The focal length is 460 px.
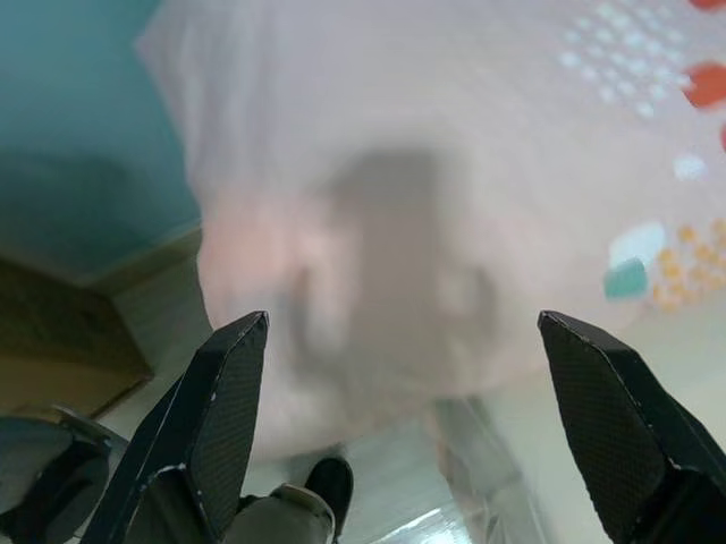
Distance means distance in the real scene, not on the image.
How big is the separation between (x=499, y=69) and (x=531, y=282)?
0.108 m

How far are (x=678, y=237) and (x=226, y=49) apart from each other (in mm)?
299

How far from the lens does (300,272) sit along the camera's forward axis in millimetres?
237

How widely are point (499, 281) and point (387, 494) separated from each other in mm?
536

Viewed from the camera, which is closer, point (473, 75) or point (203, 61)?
point (473, 75)

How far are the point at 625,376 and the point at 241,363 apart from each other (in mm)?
71

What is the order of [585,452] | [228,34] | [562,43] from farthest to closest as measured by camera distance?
[228,34] → [562,43] → [585,452]

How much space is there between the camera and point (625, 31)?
0.751 ft

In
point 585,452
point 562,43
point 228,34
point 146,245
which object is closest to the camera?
point 585,452

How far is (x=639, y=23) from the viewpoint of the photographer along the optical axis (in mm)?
227

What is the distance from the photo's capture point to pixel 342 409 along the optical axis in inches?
9.43

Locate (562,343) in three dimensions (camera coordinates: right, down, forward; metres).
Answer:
(0.044, 0.018, 0.102)

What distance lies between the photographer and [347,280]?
0.773ft

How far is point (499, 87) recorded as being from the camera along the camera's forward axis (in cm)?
23.1

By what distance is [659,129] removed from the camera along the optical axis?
231 millimetres

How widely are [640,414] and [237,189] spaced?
232 mm

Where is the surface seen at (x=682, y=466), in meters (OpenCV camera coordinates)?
(0.045, 0.029, 0.065)

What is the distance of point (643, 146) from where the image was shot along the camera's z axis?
0.231m

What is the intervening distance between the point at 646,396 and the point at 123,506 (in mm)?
81

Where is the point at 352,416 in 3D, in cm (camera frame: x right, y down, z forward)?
(-0.7, 8.0, 24.0)

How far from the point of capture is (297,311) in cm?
23.5

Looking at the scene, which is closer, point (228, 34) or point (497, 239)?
point (497, 239)

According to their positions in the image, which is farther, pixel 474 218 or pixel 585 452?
pixel 474 218
